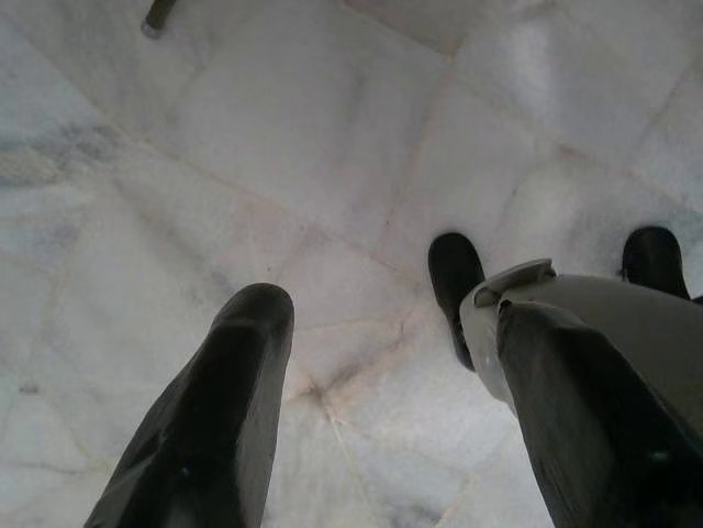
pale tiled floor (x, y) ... <275, 144>
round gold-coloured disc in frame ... false
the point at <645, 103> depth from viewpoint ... 22.8 inches
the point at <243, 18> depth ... 24.0 inches
